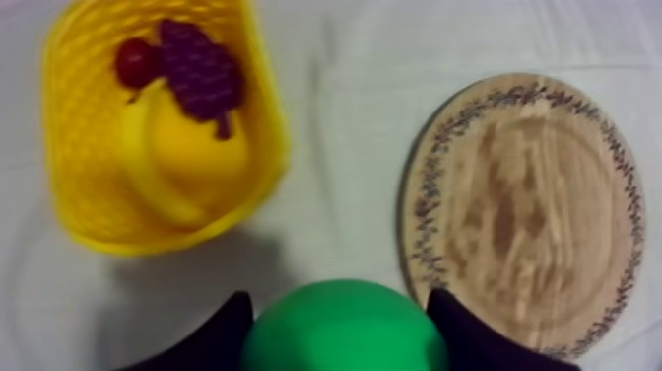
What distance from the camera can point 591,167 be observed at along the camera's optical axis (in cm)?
36.3

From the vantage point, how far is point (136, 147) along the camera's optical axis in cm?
34.3

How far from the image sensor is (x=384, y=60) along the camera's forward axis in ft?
1.258

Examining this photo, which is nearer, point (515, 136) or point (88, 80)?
point (88, 80)

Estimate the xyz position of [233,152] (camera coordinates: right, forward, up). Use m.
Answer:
(-0.092, 0.355, 0.035)

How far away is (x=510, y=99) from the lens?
0.370 metres

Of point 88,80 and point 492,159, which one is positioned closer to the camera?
point 88,80

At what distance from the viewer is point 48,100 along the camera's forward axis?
0.818ft

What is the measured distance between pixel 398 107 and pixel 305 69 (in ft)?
0.333

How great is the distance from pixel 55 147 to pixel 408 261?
331 mm

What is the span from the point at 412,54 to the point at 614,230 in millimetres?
313

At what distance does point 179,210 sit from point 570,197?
41.0cm

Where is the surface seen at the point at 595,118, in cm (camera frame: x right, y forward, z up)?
(31.5, 36.8, 8.3)

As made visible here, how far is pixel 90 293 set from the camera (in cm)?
35.2

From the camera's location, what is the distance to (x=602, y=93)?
37.6 cm

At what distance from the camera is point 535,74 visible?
37.1 cm
